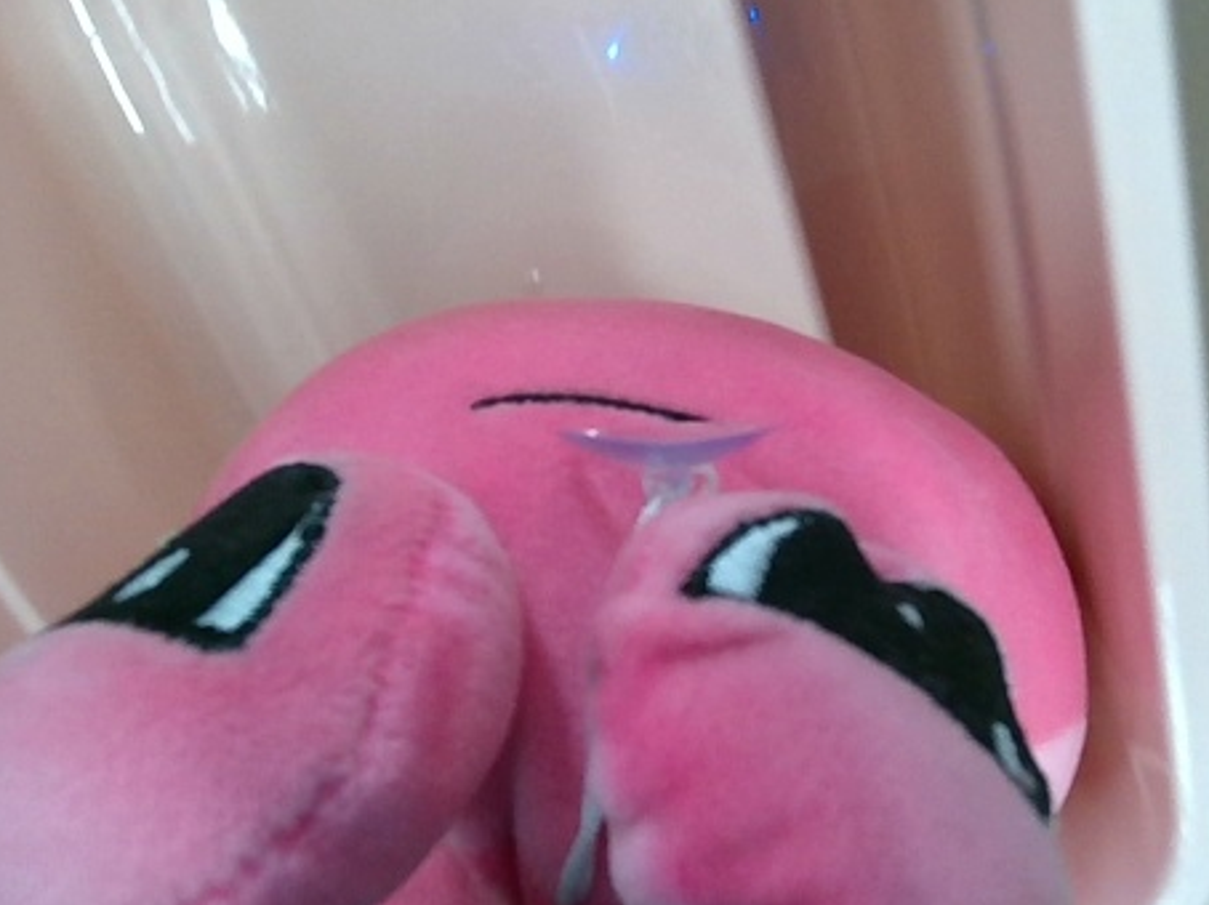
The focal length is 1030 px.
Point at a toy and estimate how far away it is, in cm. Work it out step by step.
Location: (443, 688)
Opposite edges: (118, 585), (1057, 856)
Apparent span = sqrt((1057 - 118)^2 + (856 - 585)^2) = 977 px
True span: about 9.3 cm
Depth = focal length * true span / apparent span = 1030 * 9.3 / 977 = 9.8 cm
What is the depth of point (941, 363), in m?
0.273
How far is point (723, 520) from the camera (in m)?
0.111
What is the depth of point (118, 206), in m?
0.266
